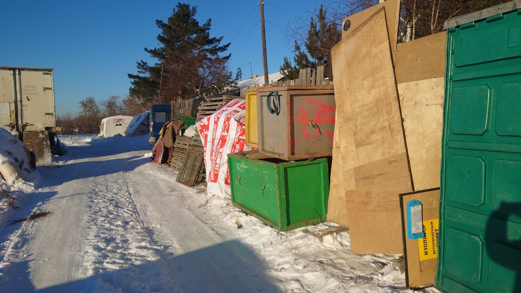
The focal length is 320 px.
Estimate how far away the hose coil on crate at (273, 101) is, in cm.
482.8
